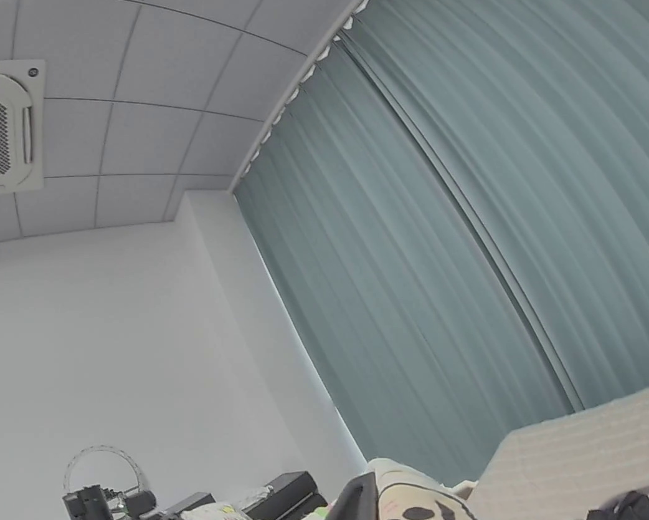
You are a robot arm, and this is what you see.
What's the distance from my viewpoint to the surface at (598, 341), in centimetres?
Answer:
106 cm
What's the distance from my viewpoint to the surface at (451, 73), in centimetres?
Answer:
146 cm
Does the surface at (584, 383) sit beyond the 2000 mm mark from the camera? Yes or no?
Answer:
no
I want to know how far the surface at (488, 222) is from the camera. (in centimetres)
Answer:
141 cm
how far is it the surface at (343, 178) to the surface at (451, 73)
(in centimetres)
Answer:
88 cm
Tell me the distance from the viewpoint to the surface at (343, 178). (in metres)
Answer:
2.04 m
